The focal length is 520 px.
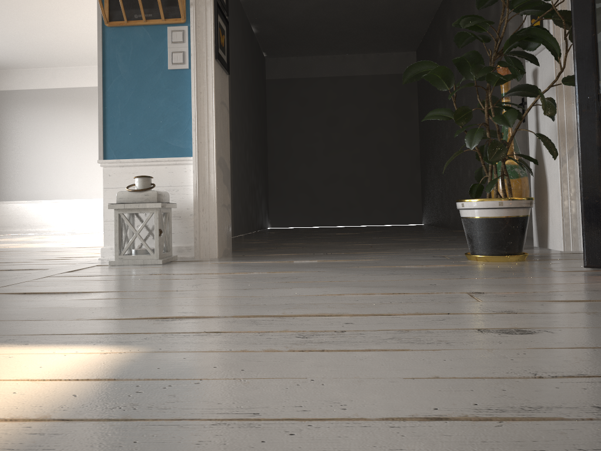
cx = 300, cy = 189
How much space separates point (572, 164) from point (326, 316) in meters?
2.25

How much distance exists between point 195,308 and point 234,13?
5456mm

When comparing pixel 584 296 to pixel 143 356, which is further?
pixel 584 296

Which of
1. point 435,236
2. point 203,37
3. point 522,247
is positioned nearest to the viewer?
point 522,247

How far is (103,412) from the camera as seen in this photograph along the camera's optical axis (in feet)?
2.20

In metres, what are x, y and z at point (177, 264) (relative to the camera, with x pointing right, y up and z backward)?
(-0.64, -0.39, -2.69)

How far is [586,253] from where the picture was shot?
2.00 meters

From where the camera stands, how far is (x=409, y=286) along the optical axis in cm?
169

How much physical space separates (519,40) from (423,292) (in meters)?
1.54

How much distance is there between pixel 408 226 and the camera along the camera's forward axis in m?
8.02

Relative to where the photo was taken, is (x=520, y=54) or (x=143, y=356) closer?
(x=143, y=356)

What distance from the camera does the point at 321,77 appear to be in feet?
29.9

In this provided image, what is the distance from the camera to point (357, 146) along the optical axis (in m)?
9.02

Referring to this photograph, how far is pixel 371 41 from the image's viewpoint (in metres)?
8.45

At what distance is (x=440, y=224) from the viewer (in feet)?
24.2

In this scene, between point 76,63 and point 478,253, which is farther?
point 76,63

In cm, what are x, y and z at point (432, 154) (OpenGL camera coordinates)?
(198, 53, -778)

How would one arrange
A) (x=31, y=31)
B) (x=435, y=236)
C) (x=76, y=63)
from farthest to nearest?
(x=76, y=63)
(x=31, y=31)
(x=435, y=236)

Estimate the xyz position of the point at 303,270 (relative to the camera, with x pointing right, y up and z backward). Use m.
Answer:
(0.01, -0.35, -2.26)

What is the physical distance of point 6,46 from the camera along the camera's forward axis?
8215 millimetres

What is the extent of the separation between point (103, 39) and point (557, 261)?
2778 millimetres

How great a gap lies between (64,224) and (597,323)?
31.2 feet

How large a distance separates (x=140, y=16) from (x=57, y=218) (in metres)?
7.21
